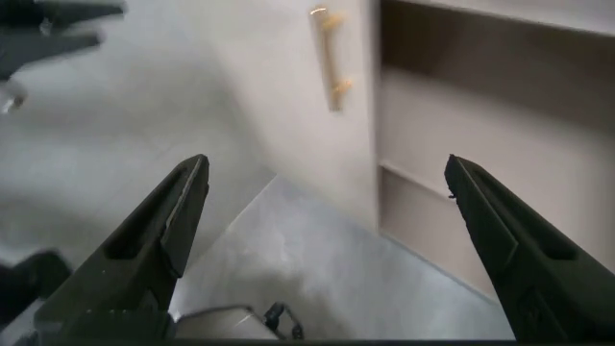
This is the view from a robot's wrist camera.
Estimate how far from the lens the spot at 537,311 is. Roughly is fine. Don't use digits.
Seven centimetres
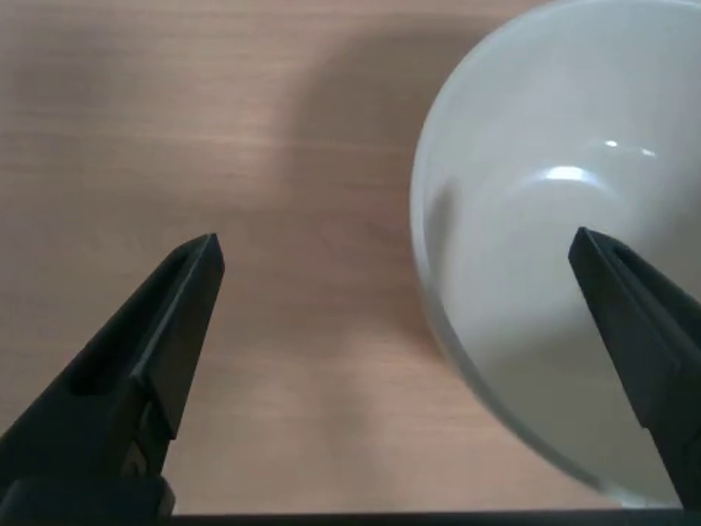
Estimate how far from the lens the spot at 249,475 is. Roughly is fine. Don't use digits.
Fourteen centimetres
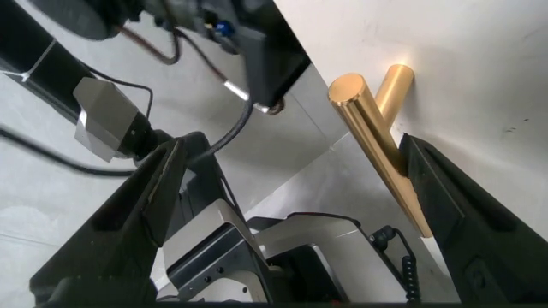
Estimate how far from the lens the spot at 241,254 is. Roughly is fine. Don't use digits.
Forty-one centimetres
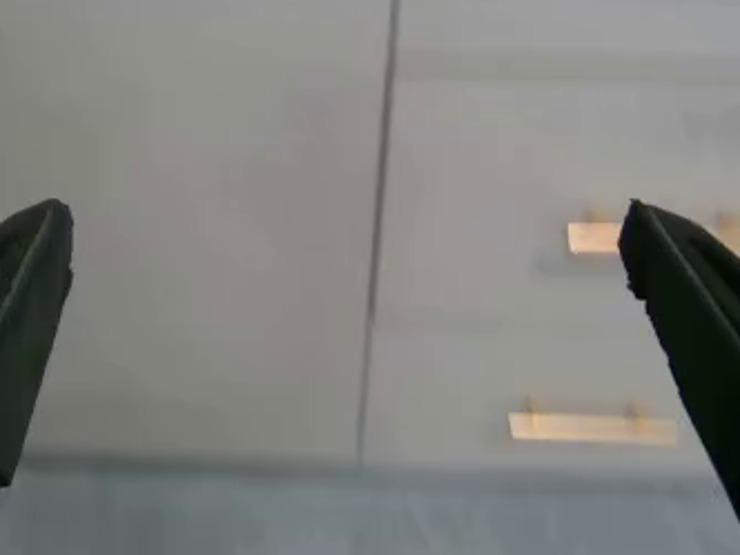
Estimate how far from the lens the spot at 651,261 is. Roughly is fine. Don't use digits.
Twelve centimetres
